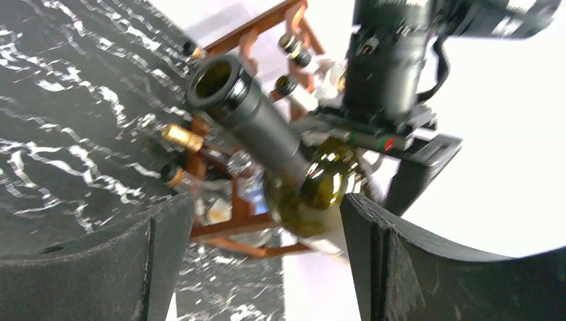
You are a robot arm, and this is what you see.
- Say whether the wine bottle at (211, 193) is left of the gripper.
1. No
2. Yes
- 2
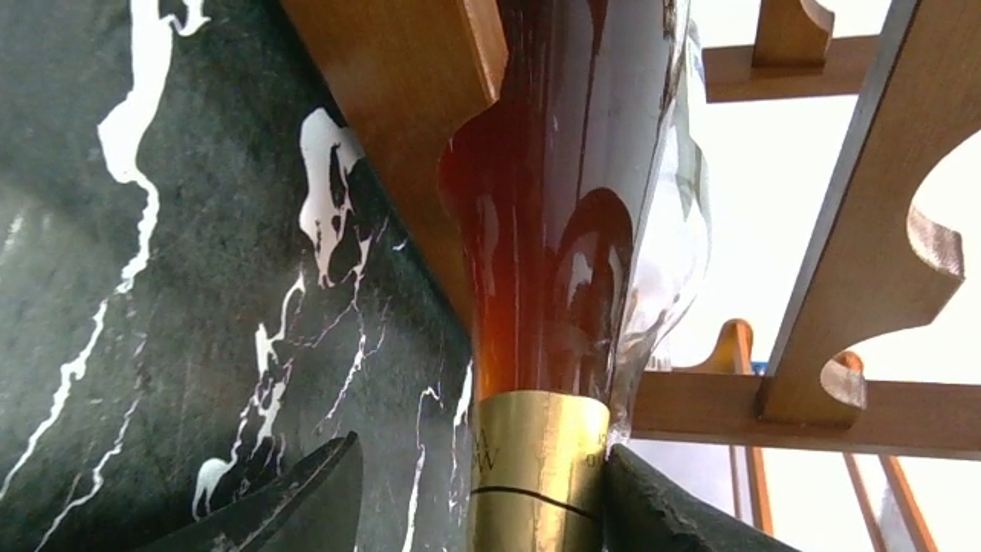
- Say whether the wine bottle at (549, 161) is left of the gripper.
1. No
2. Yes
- 1
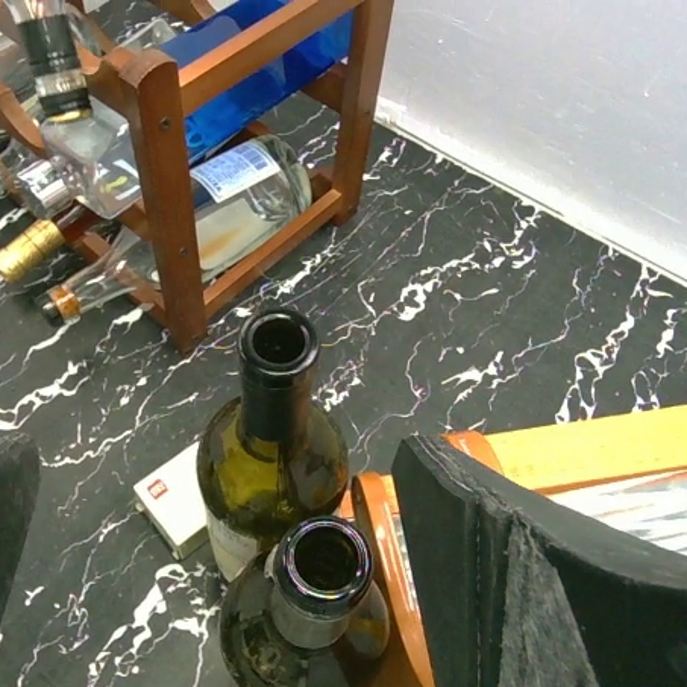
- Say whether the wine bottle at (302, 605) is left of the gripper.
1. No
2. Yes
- 1
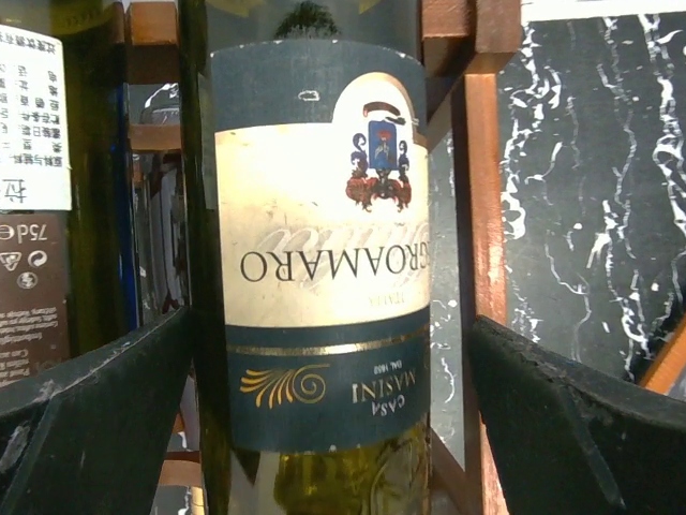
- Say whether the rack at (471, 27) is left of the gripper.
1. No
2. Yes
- 1
